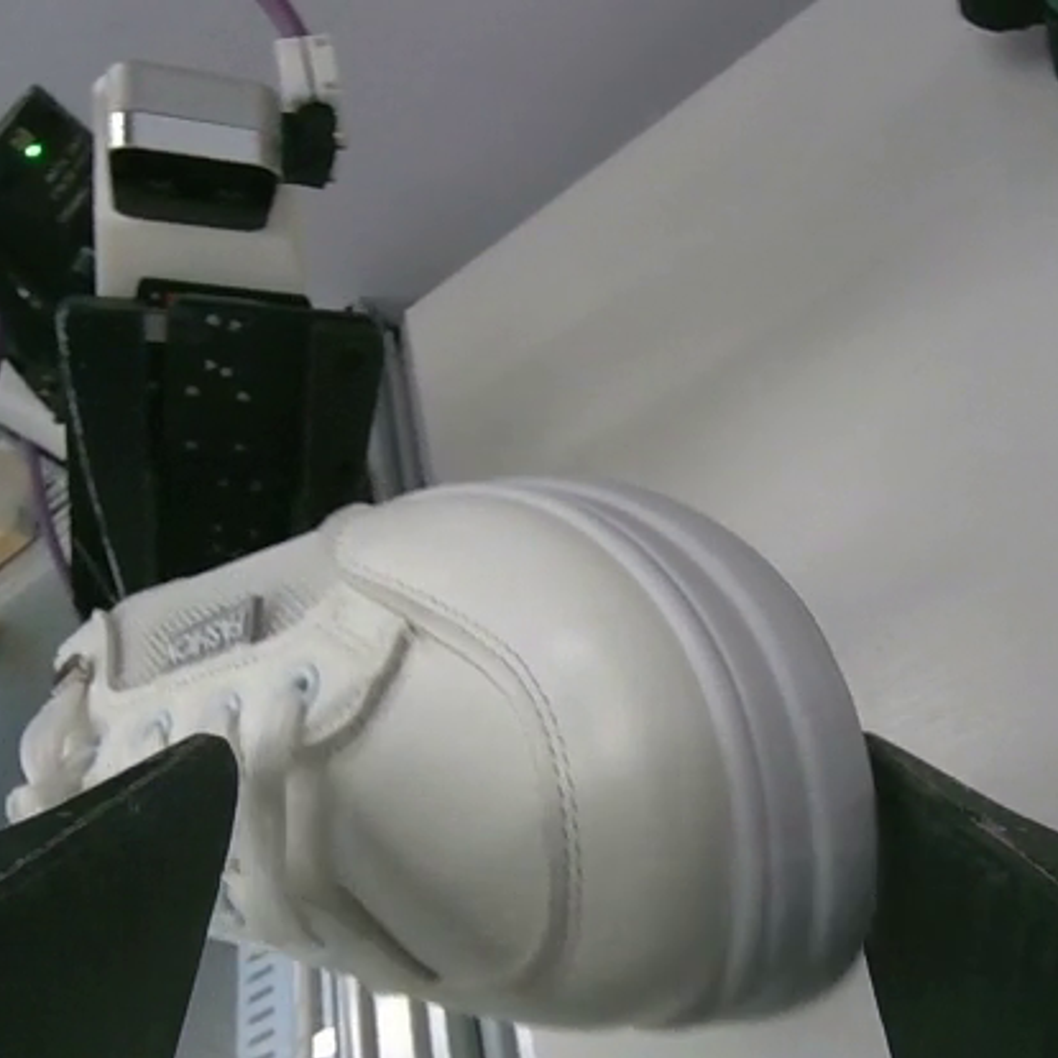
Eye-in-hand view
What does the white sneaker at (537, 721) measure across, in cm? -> 7.8 cm
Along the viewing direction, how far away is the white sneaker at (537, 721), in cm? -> 12.7 cm
